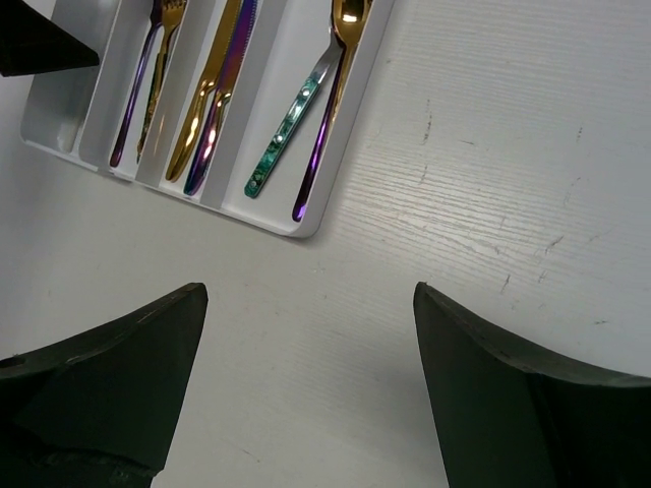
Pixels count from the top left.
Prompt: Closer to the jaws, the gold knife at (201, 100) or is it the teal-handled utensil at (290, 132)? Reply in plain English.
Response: It's the teal-handled utensil that's closer.

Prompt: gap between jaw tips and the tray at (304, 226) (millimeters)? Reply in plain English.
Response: It measures 179 mm.

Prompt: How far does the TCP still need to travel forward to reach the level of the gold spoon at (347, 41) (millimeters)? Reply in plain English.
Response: Looks like 263 mm.

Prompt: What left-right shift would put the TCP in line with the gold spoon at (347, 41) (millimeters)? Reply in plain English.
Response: 22 mm to the right, more or less.

